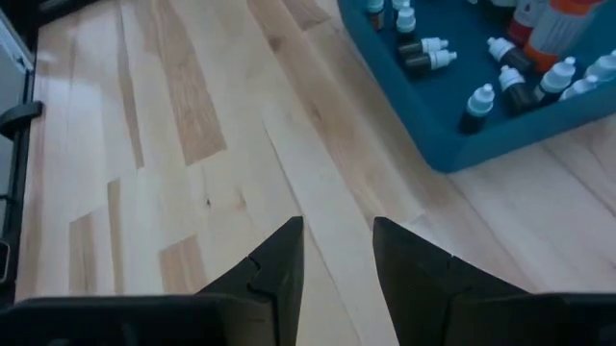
Width of the small white-capped bottle seen at (556,78) please. Reply in plain English.
The breadth of the small white-capped bottle seen at (556,78) is about 1.9 cm.
need distance the small white-capped bottle seen at (556,78) to the orange bottle seen at (568,15)
Reply in plain English.
The Euclidean distance from the small white-capped bottle seen at (556,78) to the orange bottle seen at (568,15) measures 4.8 cm.
